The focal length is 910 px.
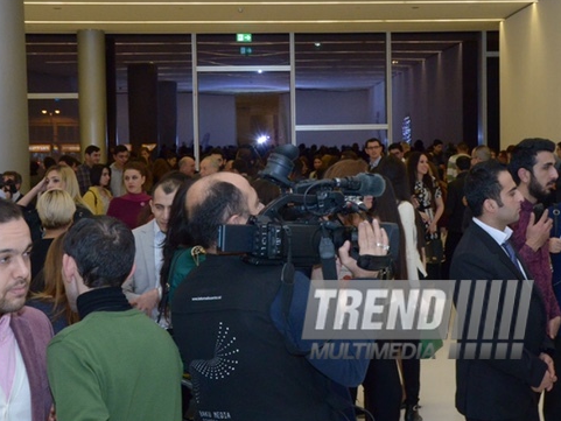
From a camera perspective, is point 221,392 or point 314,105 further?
point 314,105

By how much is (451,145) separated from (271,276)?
568 inches

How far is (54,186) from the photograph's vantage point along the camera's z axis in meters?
6.72

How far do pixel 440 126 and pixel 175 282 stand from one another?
15493 mm

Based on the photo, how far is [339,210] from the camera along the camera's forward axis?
2.52 metres

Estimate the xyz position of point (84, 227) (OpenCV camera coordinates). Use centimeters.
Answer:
(-56, 5, 260)

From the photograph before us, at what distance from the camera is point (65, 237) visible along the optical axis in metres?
2.67

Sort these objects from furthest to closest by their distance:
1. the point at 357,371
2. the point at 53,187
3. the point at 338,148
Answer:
the point at 338,148 > the point at 53,187 > the point at 357,371

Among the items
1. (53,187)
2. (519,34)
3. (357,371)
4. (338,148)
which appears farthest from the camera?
(338,148)

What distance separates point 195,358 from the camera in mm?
2646

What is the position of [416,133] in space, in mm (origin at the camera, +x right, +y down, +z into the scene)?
(2803, -1582, 18756)

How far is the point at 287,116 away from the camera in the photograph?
18213 millimetres

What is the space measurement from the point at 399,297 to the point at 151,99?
15.0m

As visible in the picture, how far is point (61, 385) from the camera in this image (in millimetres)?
2309

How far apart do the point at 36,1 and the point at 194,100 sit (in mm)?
4934

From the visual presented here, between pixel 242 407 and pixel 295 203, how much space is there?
588 millimetres

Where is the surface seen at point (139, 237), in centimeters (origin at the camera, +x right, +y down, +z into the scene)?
(-71, 13, 456)

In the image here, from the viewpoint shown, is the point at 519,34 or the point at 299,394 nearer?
the point at 299,394

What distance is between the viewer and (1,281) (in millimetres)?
2315

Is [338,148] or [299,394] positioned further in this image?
[338,148]

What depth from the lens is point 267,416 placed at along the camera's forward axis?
8.24ft

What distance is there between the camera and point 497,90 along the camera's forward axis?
18.0 metres

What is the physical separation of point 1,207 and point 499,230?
226 cm
